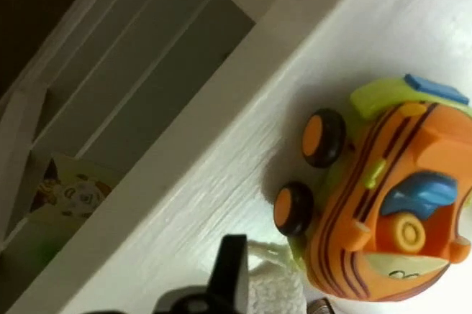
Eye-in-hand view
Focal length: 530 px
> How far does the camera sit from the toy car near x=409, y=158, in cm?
23.6 cm.
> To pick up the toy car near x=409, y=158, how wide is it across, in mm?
Something like 86 mm.
